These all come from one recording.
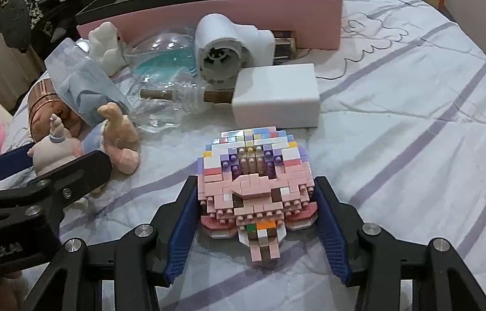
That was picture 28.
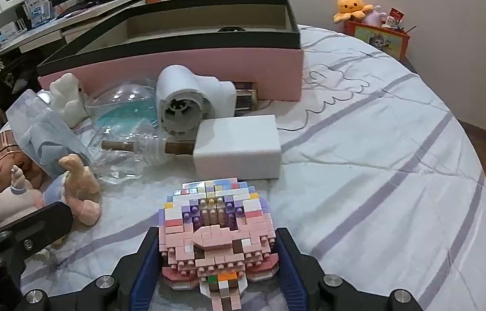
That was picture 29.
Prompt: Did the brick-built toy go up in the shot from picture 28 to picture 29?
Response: no

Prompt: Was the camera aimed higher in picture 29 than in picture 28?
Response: yes

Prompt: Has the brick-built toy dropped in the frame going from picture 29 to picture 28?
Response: no

